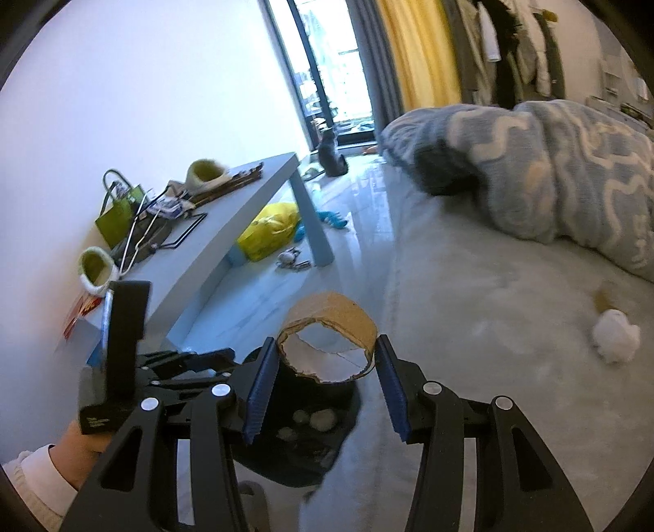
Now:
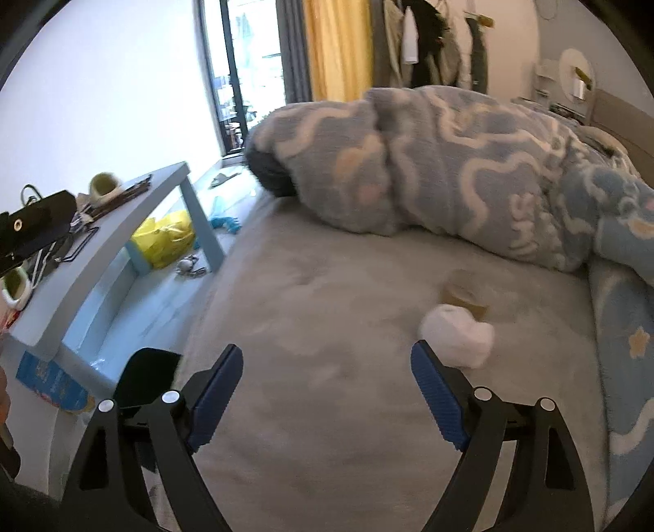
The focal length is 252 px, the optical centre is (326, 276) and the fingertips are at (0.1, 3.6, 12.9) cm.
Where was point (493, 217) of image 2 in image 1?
[624, 235]
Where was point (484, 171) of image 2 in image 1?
[617, 192]
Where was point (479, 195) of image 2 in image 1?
[616, 214]
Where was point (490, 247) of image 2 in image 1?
[618, 261]
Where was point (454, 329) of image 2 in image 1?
[622, 329]
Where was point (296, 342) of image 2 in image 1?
[515, 342]
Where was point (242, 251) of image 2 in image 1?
[420, 250]
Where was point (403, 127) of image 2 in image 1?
[561, 144]
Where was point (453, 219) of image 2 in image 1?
[599, 234]
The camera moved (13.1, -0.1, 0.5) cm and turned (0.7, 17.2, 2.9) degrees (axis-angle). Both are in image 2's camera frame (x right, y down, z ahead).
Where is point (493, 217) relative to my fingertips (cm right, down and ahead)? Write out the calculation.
Same point in image 1: (624, 235)
Lens distortion: too large to triangulate
Estimated depth ≈ 23.6 cm
Right of the camera ≈ 19.2 cm
Down from the camera ≈ -6.7 cm
From the fingertips = (right, down, depth) − fingertips = (19.2, -6.7, 23.6) − (0.1, 3.6, 12.9) = (19.1, -10.3, 10.7) cm
Would the fingertips close on that exact spot? no
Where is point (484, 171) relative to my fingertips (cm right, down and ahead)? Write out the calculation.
Same point in image 1: (617, 192)
Lens distortion: too large to triangulate
Estimated depth ≈ 23.4 cm
Right of the camera ≈ 18.7 cm
Down from the camera ≈ -12.4 cm
From the fingertips = (right, down, depth) − fingertips = (18.7, -12.4, 23.4) − (0.1, 3.6, 12.9) = (18.6, -16.0, 10.5) cm
Would the fingertips close on that exact spot? no
